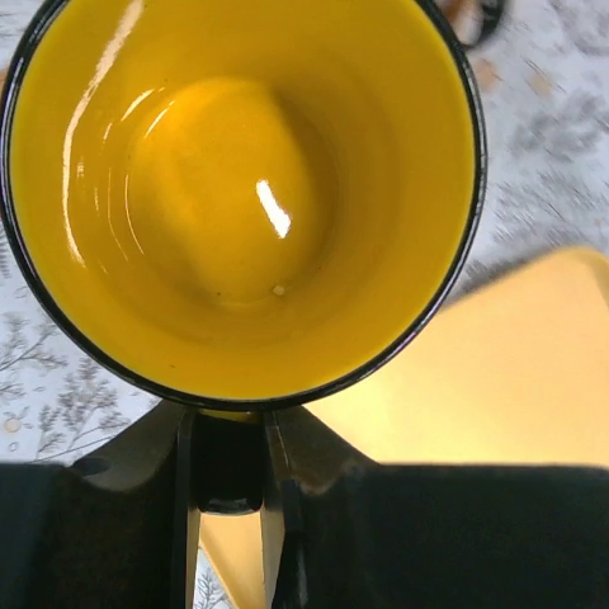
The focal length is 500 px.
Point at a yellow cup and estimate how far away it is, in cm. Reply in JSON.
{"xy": [241, 184], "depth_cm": 13.1}
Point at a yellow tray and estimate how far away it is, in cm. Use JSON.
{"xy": [525, 373], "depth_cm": 31.3}
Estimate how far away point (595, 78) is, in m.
0.310
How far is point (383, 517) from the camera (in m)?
0.031
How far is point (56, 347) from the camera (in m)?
0.300
